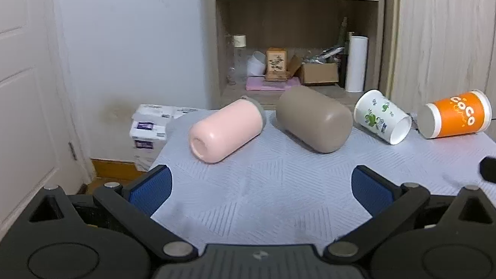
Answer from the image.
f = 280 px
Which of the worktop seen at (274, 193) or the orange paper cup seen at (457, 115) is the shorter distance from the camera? Going with the worktop.
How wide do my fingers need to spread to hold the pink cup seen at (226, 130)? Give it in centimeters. About 6.3 centimeters, judging by the image.
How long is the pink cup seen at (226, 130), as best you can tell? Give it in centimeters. It comes to about 12.5 centimeters.
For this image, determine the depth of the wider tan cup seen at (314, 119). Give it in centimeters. It's about 38.5 centimeters away.
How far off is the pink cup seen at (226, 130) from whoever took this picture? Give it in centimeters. That's 38.4 centimeters.
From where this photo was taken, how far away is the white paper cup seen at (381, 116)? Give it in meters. I'd say 0.416 meters.
